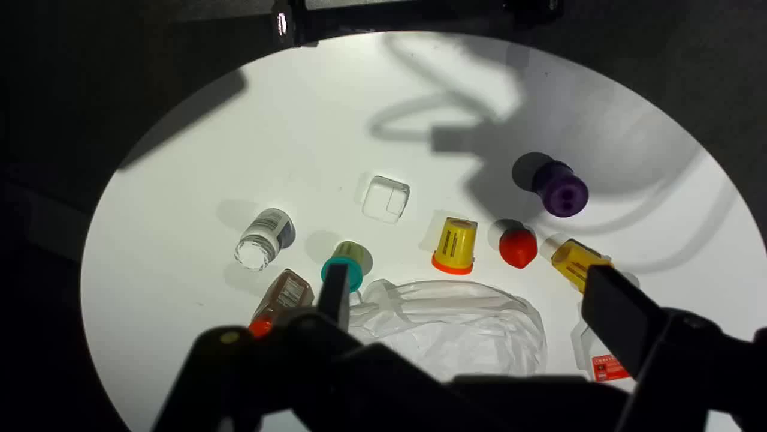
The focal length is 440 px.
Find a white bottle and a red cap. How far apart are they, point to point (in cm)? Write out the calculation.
White bottle: at (267, 237), depth ≈ 49.3 cm
Red cap: at (518, 246), depth ≈ 50.8 cm
Offset in the image plane ≈ 28.6 cm
Depth offset = 50.8 - 49.3 = 1.5 cm
Straight-line distance = √(offset in the image plane² + depth offset²) = √(28.6² + 1.5²) = 28.6 cm
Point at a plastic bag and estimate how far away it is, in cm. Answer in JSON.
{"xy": [464, 329], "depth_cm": 60.5}
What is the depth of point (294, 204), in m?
0.557
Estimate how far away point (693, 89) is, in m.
1.209
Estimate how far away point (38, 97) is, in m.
1.320
